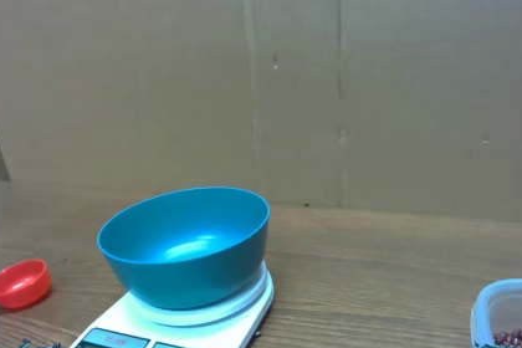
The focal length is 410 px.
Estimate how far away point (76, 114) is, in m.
0.799
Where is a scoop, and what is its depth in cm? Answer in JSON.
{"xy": [18, 287], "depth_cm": 45.5}
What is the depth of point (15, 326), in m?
0.437
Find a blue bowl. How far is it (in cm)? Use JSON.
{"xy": [180, 242], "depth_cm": 47.0}
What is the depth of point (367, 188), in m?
0.623
